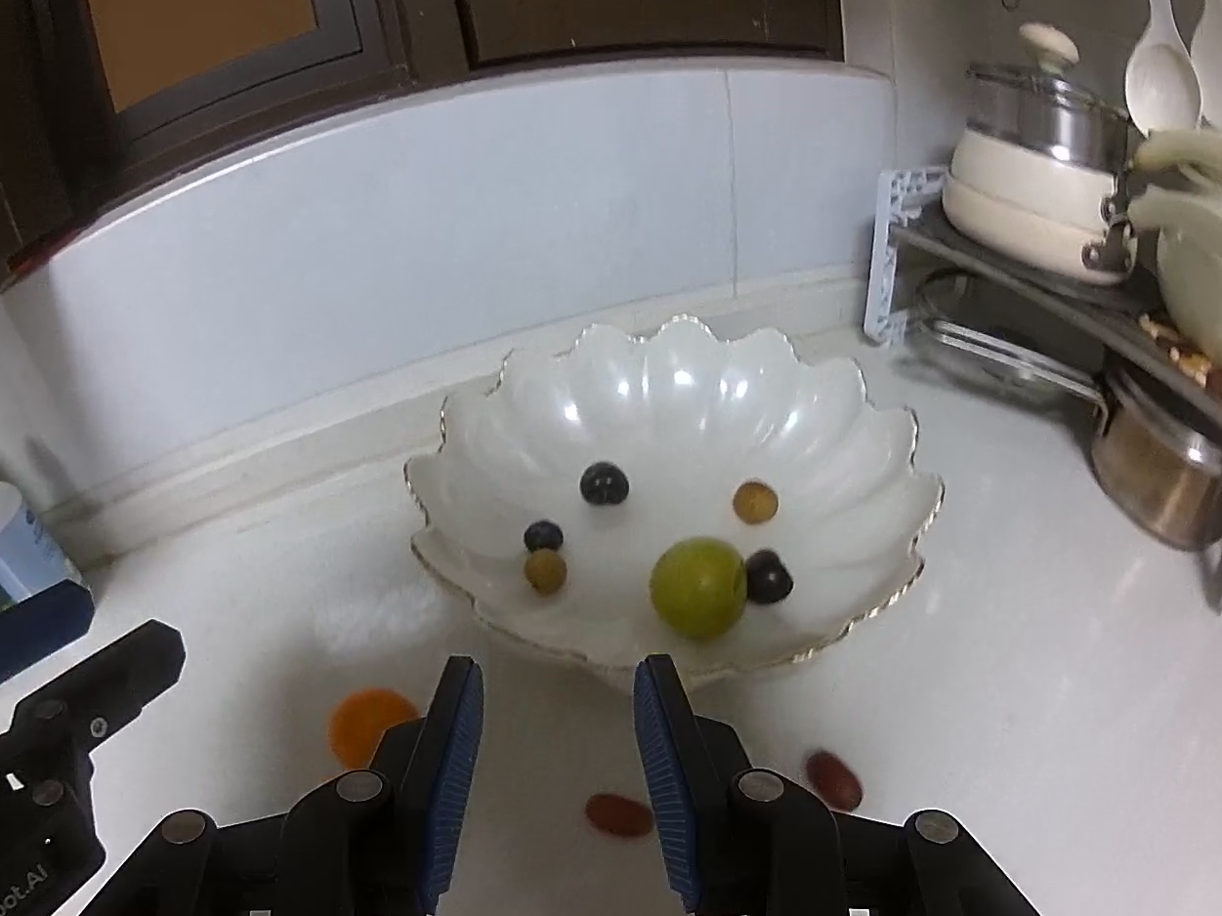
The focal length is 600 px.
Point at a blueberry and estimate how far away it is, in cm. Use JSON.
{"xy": [606, 484], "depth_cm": 35.7}
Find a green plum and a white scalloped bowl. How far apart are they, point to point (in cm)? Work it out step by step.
Green plum: pixel (697, 586), depth ~ 26.8 cm
White scalloped bowl: pixel (697, 414), depth ~ 40.2 cm
Difference across the image ~ 10.5 cm
Depth difference = 40.2 - 26.8 = 13.4 cm
Straight-line distance = sqrt(difference across the image**2 + depth difference**2) = sqrt(10.5**2 + 13.4**2) = 17.0 cm
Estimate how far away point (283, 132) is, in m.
0.332
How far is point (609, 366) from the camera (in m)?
0.410
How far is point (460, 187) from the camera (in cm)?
36.1
